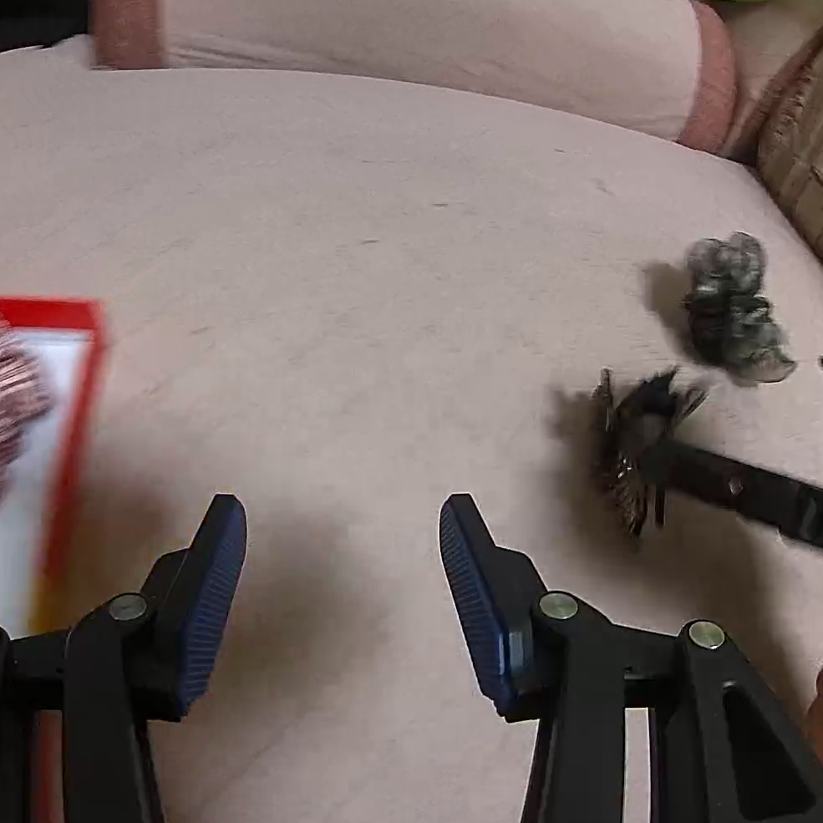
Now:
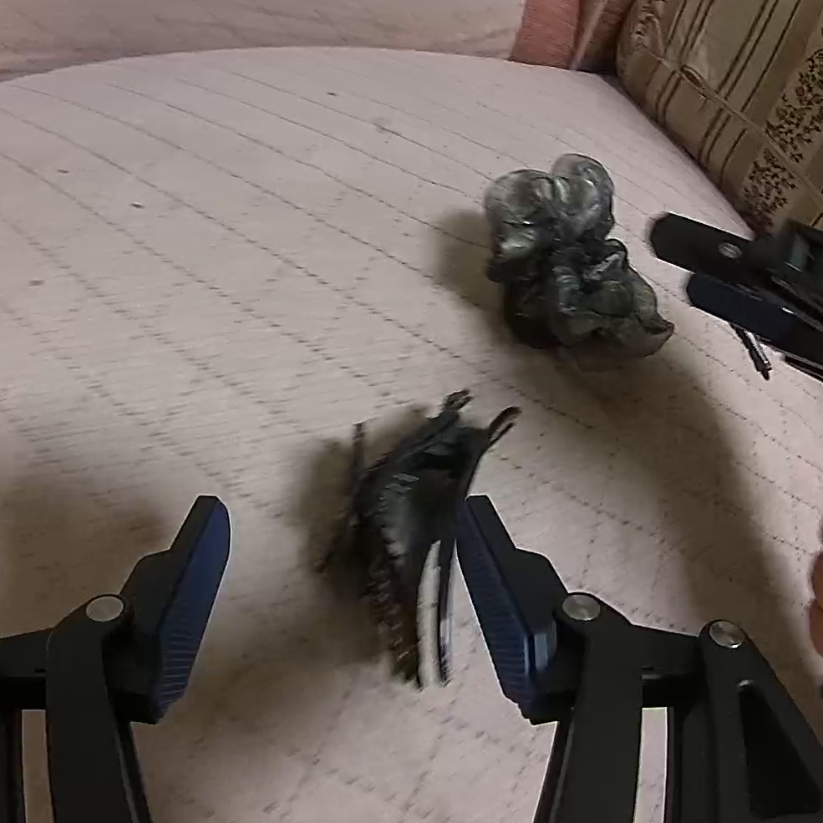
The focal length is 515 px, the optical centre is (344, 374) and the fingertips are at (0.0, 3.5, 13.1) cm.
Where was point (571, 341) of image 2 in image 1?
[734, 360]
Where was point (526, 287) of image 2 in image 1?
[711, 318]
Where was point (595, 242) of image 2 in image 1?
[750, 297]
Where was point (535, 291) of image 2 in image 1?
[718, 322]
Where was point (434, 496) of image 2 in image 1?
[651, 436]
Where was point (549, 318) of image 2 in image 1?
[723, 342]
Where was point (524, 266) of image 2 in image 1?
[712, 303]
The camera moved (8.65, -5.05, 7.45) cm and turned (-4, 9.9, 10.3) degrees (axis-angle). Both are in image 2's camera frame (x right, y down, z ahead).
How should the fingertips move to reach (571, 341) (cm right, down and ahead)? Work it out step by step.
Match in image 1: (734, 360)
Lens distortion: too large to triangulate
Depth by eye: about 20.8 cm
Right of the camera: about 9.9 cm
Down from the camera: about -1.4 cm
From the fingertips = (right, down, depth) - fingertips = (9.9, -1.4, 20.8) - (0.0, 3.5, 13.1) = (9.9, -4.9, 7.7) cm
If I closed now, would that point be between the fingertips? no
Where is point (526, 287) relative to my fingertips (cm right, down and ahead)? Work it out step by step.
Match in image 1: (711, 318)
Lens distortion: too large to triangulate
Depth by eye: about 21.0 cm
Right of the camera: about 7.8 cm
Down from the camera: about -3.7 cm
From the fingertips = (right, down, depth) - fingertips = (7.8, -3.7, 21.0) - (0.0, 3.5, 13.1) = (7.8, -7.2, 7.9) cm
If I closed now, would that point be between the fingertips? no
